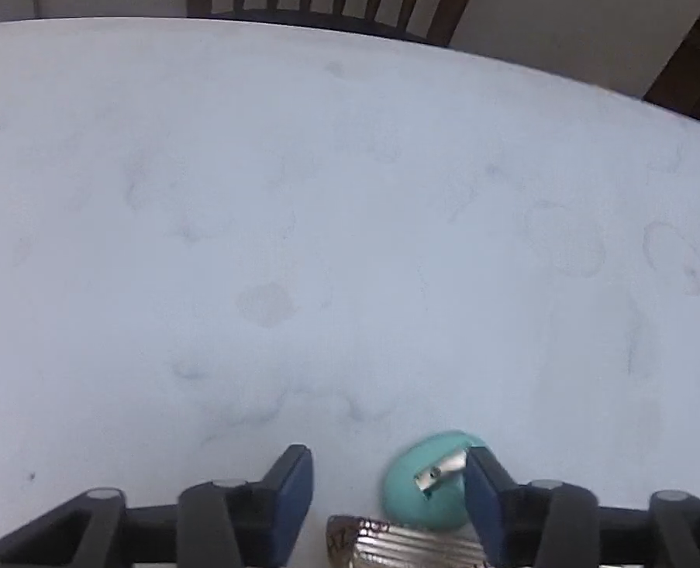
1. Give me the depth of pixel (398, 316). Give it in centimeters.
22.4 cm.
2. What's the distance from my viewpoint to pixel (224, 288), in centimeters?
21.7 cm.
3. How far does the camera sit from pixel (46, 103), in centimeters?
25.1 cm.
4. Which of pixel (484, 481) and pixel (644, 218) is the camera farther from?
Pixel (644, 218).
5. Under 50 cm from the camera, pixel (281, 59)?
Yep.
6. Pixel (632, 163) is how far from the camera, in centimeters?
30.6 cm.
